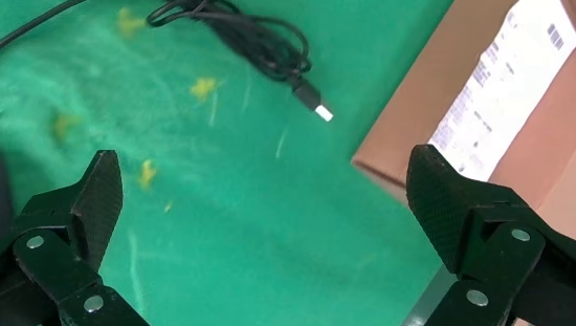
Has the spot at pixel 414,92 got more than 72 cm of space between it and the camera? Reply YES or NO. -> NO
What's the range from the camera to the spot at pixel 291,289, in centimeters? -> 35.8 cm
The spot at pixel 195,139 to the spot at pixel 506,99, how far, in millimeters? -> 297 mm
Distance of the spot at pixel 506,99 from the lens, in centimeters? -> 42.5 cm
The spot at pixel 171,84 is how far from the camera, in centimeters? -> 24.2 cm
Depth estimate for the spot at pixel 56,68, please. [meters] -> 0.205 m
